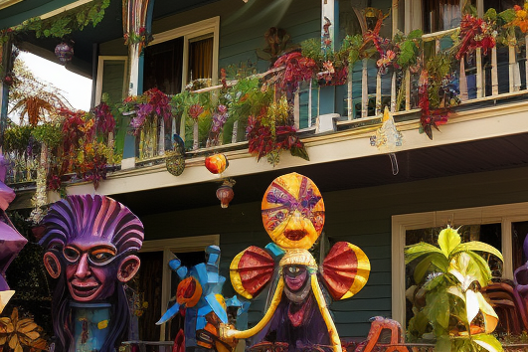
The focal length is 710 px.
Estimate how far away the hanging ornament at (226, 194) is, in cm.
879.7
